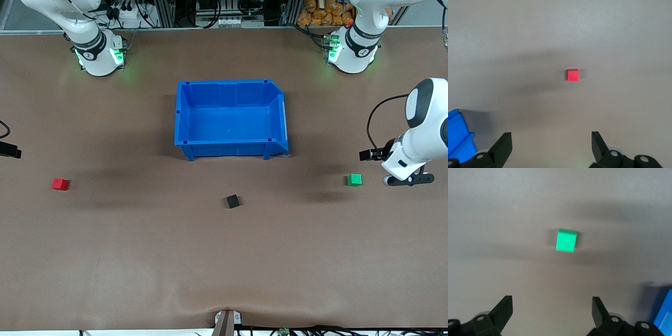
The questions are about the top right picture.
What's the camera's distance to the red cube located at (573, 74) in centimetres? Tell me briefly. That's 45.3 centimeters.
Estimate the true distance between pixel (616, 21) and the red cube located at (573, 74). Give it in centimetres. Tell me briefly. Straight line: 21.8 centimeters.
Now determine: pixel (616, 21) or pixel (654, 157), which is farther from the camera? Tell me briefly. Pixel (654, 157) is deeper.
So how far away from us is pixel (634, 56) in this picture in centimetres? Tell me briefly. Maybe 46.1 centimeters.
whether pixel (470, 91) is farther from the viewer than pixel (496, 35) yes
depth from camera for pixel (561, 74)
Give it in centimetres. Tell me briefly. It's 48.7 centimeters away.
